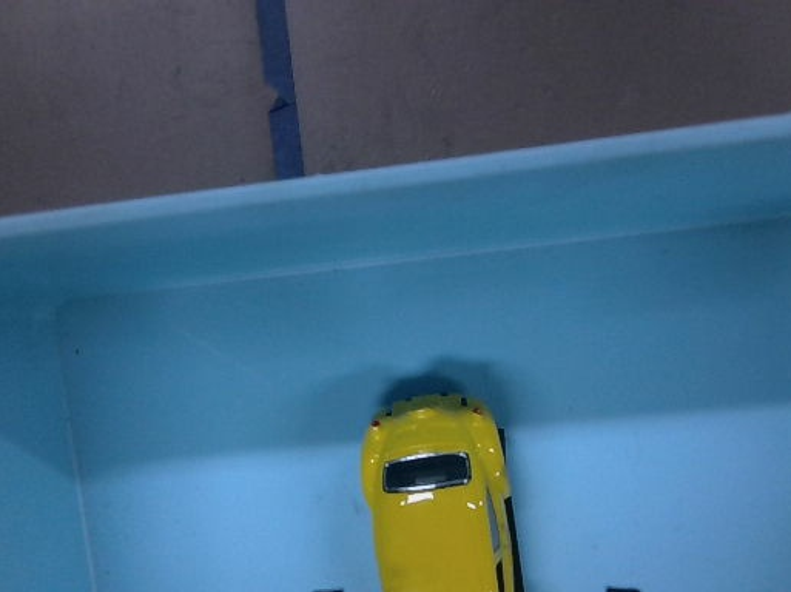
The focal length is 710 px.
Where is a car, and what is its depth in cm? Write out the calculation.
Pixel: (437, 486)
Endpoints: (378, 568), (517, 549)
Apparent span = sqrt((517 - 378)^2 + (568 - 549)^2) = 140 px
Real span ≈ 4.5 cm
Distance from the camera = focal length * real span / apparent span = 710 * 4.5 / 140 = 22.8 cm
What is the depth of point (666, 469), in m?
0.236
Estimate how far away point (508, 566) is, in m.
0.221
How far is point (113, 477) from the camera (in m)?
0.257
